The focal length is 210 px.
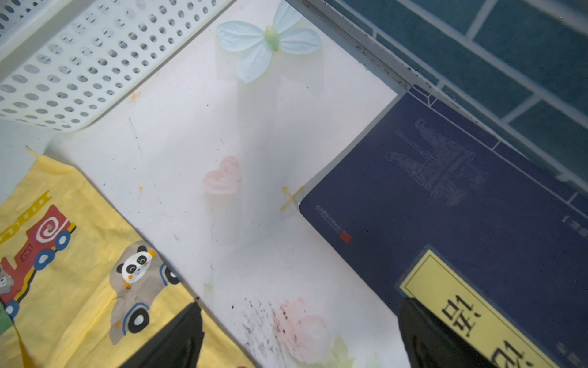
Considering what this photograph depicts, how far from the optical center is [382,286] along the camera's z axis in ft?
0.419

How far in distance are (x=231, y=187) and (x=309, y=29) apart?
0.545ft

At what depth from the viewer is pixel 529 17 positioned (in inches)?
5.20

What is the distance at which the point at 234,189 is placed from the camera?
186 mm

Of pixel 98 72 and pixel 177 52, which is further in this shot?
pixel 177 52

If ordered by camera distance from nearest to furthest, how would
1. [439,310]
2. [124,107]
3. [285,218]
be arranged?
[439,310] < [285,218] < [124,107]

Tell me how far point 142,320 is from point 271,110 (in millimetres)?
205

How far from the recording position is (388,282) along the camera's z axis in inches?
5.05

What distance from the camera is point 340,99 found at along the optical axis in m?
0.186

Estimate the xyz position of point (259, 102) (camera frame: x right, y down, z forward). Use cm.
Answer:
(-3.5, -7.8, 20.1)

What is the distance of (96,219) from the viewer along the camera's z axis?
0.204 metres

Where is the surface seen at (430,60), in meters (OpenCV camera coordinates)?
(0.134, -0.120, 0.206)

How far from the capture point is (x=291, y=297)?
0.156 meters

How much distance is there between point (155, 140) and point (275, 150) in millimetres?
132

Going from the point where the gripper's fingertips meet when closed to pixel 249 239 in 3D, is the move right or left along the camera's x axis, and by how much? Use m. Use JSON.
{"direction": "left", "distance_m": 0.039}

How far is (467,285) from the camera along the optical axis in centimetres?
12.4

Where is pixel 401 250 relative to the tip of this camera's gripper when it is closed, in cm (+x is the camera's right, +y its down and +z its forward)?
(6.8, -1.4, 3.9)

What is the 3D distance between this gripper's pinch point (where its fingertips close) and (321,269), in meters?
0.064

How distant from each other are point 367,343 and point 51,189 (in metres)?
0.337

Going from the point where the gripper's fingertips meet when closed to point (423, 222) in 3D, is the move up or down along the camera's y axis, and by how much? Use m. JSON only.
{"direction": "up", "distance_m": 0.030}

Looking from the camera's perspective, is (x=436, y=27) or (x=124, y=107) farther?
(x=124, y=107)

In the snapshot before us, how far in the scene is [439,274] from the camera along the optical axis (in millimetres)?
128

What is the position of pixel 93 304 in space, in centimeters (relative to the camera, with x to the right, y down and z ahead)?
(-18.1, 9.6, 18.4)

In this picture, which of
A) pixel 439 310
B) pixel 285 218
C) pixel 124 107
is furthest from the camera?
pixel 124 107

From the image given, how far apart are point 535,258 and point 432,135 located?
9.3cm

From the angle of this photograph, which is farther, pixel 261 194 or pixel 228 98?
pixel 228 98

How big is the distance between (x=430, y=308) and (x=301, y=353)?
0.296ft
